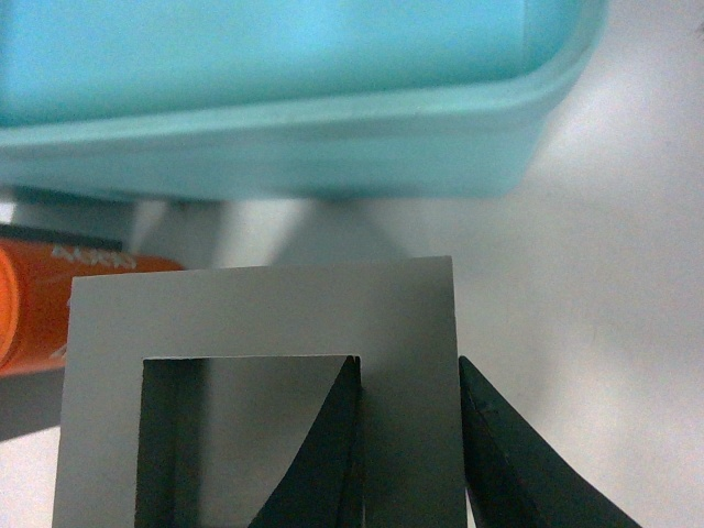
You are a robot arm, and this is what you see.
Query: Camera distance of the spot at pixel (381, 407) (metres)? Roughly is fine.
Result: 0.09
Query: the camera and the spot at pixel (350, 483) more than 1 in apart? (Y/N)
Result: Y
